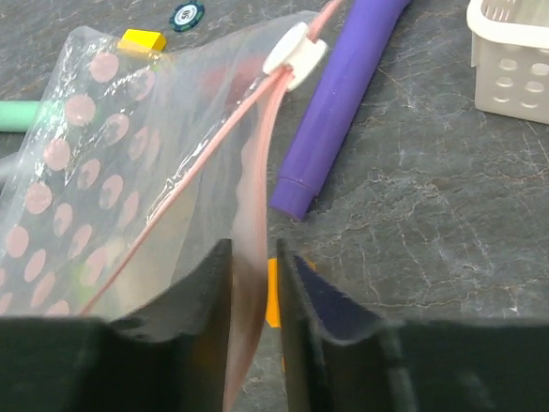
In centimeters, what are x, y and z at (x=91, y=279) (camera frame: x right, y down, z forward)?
(-14.5, 5.8, 31.6)

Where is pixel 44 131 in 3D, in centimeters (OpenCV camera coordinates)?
(-21.7, -7.0, 37.2)

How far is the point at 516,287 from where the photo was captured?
22.3cm

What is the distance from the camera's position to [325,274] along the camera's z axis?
0.857ft

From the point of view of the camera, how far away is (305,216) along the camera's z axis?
28.1 cm

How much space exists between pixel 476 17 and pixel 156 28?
333mm

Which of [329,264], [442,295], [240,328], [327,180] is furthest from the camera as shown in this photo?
[327,180]

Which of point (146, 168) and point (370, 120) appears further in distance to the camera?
point (146, 168)

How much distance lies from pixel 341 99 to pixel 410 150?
57 mm

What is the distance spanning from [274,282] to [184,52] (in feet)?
0.85

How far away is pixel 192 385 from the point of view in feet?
0.20

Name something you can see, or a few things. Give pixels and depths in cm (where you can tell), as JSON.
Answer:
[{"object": "narrow pale-pink zipper", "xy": [250, 182]}, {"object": "white slider", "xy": [294, 50]}, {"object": "long purple stick", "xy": [346, 78], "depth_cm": 27.4}, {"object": "floppy clear polka-dot zip-top bag", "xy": [78, 162]}]

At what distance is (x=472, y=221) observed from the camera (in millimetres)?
243

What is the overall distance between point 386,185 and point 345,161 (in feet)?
0.11

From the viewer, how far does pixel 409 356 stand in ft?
0.11

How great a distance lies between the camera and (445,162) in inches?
10.28

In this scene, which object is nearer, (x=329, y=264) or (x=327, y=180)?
(x=329, y=264)

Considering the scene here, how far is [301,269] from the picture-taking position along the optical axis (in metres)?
0.11
